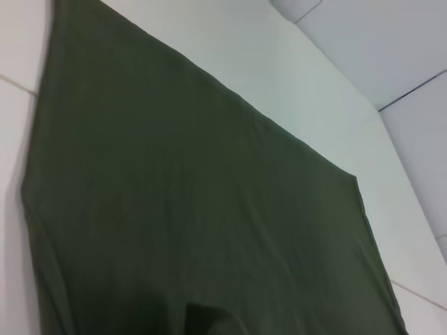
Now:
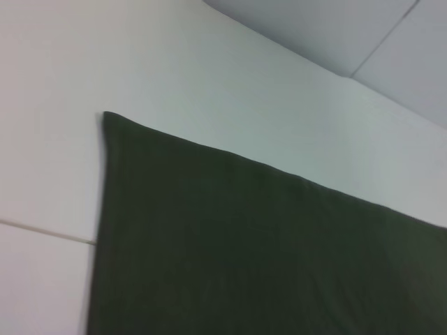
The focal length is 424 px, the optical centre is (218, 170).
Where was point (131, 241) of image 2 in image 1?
[74, 104]
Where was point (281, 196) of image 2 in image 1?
[221, 108]
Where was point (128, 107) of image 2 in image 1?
out of view
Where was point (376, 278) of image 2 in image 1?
[289, 198]
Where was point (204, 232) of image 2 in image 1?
[147, 117]
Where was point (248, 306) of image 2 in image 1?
[180, 191]
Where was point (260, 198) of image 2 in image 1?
[202, 104]
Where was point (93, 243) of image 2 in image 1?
[34, 94]
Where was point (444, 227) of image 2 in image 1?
[349, 174]
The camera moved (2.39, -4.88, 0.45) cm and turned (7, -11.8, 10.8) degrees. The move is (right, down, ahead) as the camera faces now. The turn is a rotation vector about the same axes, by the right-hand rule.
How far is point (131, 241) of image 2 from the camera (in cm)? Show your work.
Match in image 1: (74, 104)
Lens distortion: small
With the camera's turn undone = (74, 104) rotated by (-7, 11.8, -10.8) degrees = (162, 177)
Shift in y = 177 - 241 = -64 px
Pixels from centre = 177 - 170 = 7 px
Depth = (focal length * move down - pixels from centre * move ahead) / shift = (424 * (-4.88) - 7 * 0.45) / (-64) = (-2069.12 - 3.15) / (-64) = -2072.27 / (-64) = 32.4 cm
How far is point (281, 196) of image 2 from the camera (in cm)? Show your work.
Match in image 1: (221, 108)
Lens distortion: small
With the camera's turn undone = (221, 108) rotated by (-7, 11.8, -10.8) degrees = (302, 152)
Shift in y = 152 - 196 = -44 px
Pixels from centre = 152 - 170 = -18 px
Depth = (focal length * move down - pixels from centre * move ahead) / shift = (424 * (-4.88) - (-18) * 0.45) / (-44) = (-2069.12 - (-8.1)) / (-44) = -2061.02 / (-44) = 46.8 cm
